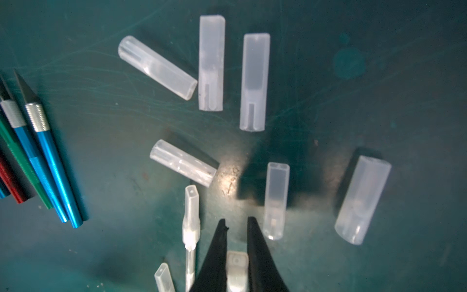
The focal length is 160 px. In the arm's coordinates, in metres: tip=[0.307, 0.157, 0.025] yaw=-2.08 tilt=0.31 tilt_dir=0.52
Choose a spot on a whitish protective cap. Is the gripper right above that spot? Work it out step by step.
Whitish protective cap: pixel (236, 270)
Where the gripper would land: (241, 210)
Gap right in the picture ≈ 0.006 m, ignoring height (the point only appears left of the landing spot because of the viewpoint)
Gap up in the picture ≈ 0.001 m
Picture right, in the arm's axes = (cos(yaw), sin(yaw)) = (cos(-2.08), sin(-2.08)) = (-0.487, -0.873)
Picture up, in the arm's axes = (-sin(yaw), cos(yaw)) = (0.873, -0.487)
Move = gap right · picture right + gap up · picture up = 0.006 · (-0.487, -0.873) + 0.001 · (0.873, -0.487) = (-0.002, -0.006) m
Target = tip + move = (0.307, 0.157) + (-0.002, -0.006) = (0.305, 0.151) m
Distance to move = √((-0.002)² + (-0.006)²) = 0.006 m
Lined up (within 0.02 m)? 0.006 < 0.02, so yes
